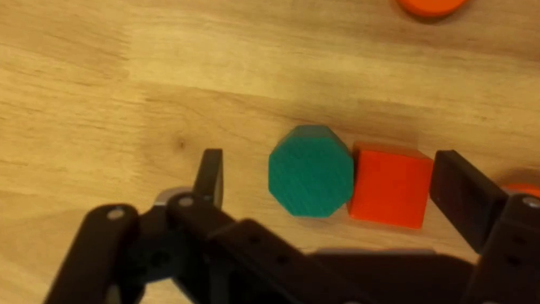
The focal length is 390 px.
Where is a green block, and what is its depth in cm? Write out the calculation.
Position in the image: (309, 159)
Opposite edges: (269, 171), (353, 171)
Size in the image = 353 - 269 = 84 px
True size ≈ 3.5 cm
Distance from the camera = focal length * true size / size in the image = 390 * 3.5 / 84 = 16.2 cm
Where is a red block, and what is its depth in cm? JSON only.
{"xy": [388, 200], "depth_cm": 17.5}
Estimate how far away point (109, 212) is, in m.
0.106
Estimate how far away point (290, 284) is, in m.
0.076
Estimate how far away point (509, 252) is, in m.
0.087
